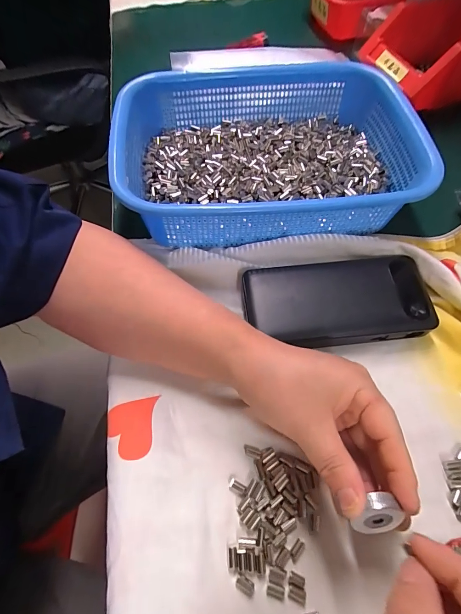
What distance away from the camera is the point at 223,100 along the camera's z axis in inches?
14.78

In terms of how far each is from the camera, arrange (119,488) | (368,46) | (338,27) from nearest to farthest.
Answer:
(119,488)
(368,46)
(338,27)

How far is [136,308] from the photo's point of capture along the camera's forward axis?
239 millimetres

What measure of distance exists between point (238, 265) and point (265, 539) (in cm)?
21.0

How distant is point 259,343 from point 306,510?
119mm

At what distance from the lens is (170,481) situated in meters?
0.231

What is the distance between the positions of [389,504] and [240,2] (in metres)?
0.842

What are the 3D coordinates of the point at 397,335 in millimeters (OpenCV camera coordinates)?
(138, 24, 271)

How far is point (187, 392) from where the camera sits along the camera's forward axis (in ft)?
0.831

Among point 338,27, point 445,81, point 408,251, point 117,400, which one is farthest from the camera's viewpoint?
point 338,27

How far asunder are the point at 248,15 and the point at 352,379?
30.11 inches

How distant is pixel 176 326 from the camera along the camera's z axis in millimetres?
233

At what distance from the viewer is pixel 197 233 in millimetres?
297

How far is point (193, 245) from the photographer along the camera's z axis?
315mm

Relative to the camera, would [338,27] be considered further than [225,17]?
No

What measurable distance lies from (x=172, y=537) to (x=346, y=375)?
0.512 ft

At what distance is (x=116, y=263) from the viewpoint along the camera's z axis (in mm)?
250

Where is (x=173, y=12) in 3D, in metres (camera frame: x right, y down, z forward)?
(-0.110, -0.568, 0.633)

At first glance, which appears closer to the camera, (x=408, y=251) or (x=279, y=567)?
(x=279, y=567)

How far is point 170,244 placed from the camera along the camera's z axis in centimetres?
31.3

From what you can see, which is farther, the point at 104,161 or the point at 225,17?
the point at 104,161

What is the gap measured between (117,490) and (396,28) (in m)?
0.592

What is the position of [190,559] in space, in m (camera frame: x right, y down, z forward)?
(-0.026, 0.163, 0.212)
